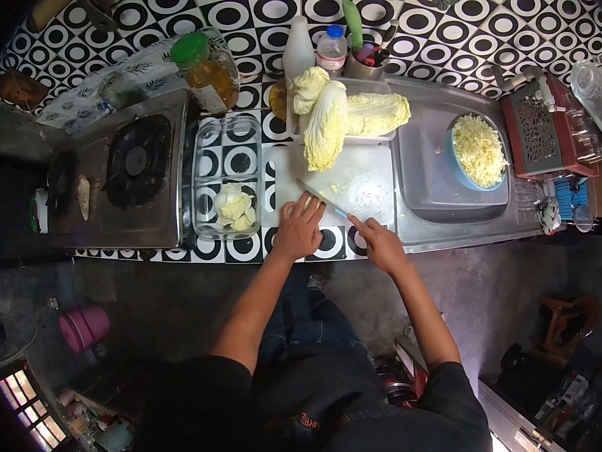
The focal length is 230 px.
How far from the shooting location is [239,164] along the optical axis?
21.47 inches

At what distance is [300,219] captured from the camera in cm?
51.0

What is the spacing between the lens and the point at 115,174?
42.4 cm

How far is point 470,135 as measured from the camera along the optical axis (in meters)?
0.399

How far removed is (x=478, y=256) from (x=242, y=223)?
1.683 m

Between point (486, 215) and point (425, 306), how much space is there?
19.22 inches

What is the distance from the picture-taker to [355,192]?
0.539 metres

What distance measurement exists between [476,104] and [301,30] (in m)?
0.638

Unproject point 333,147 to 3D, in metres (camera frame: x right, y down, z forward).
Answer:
(0.060, -0.146, 0.413)

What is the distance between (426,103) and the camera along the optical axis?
54.3 centimetres

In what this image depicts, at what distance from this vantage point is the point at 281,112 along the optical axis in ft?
1.763

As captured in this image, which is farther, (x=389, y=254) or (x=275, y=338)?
(x=275, y=338)

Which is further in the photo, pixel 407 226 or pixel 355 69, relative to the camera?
pixel 407 226

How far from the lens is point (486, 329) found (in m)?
1.380

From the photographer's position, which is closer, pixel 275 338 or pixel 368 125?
pixel 368 125

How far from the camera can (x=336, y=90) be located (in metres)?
0.403

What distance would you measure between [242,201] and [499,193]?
2.476 feet

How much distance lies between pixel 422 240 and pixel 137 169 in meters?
0.750

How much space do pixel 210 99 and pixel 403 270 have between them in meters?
0.578

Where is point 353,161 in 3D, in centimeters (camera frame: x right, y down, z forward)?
(12.7, -15.7, 53.8)

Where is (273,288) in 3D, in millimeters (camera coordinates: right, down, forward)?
(-51, 112, 409)
